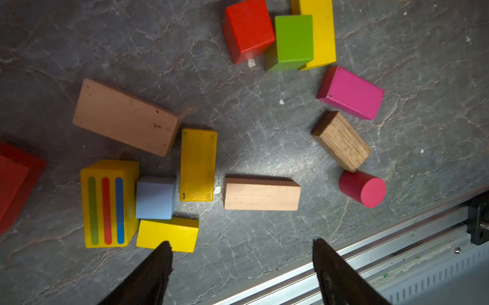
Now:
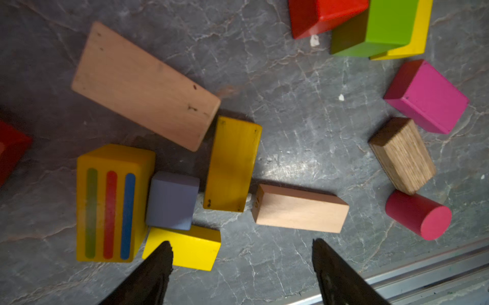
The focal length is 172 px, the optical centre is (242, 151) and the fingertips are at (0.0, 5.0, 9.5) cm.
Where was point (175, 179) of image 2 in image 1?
[155, 180]
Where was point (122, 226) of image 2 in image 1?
[116, 219]
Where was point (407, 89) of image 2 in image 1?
[329, 89]
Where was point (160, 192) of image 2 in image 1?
[144, 191]
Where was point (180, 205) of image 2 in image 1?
[161, 200]
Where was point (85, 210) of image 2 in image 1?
[88, 210]
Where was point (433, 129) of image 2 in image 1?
[362, 117]
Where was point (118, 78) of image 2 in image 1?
[103, 113]
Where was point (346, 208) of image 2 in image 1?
[298, 189]
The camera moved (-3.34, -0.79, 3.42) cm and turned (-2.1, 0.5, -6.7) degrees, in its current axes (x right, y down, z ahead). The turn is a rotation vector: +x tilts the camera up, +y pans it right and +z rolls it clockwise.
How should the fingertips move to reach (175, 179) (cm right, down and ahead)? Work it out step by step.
Match in image 1: (155, 180)
Lens distortion: small
Corrected for the turn = (155, 180) rotated by (2.1, -0.5, 6.7) degrees = (151, 163)
Disparity in x = 151 − 175 = -24 px
Pixels from centre = 151 − 242 = -91 px
Depth = (focal length × move right − pixels from centre × move ahead) ÷ disparity = (172 × (-3.34) − (-91) × 3.42) ÷ (-24) = (-574.48 − (-311.22)) ÷ (-24) = -263.26 ÷ (-24) = 11.0 cm
Right of the camera = (x − centre x) × depth ÷ focal length = (175 − 242) × 11.0 ÷ 172 = -4.3 cm
Down from the camera = (y − centre y) × depth ÷ focal length = (179 − 151) × 11.0 ÷ 172 = 1.8 cm
From the fingertips = (right, down, depth) − fingertips = (-4.3, 1.8, 11.0) − (0.0, 5.0, 9.5) = (-4.3, -3.2, 1.5) cm
Between the fingers? no
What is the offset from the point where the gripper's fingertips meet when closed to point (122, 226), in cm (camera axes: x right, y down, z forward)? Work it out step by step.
Match in image 1: (116, 219)
Lens distortion: small
Corrected for the turn = (116, 219) rotated by (2.1, -0.5, 6.7) degrees = (109, 197)
Disparity in y = 197 − 226 = -29 px
Pixels from centre = 197 − 151 = 46 px
Depth = (focal length × move down − pixels from centre × move ahead) ÷ disparity = (172 × (-0.79) − 46 × 3.42) ÷ (-29) = (-135.88 − 157.32) ÷ (-29) = -293.2 ÷ (-29) = 10.1 cm
Right of the camera ≈ -7.1 cm
Down from the camera ≈ 4.1 cm
From the fingertips = (right, down, depth) − fingertips = (-7.1, 4.1, 10.1) − (0.0, 5.0, 9.5) = (-7.1, -0.9, 0.6) cm
Between the fingers? no
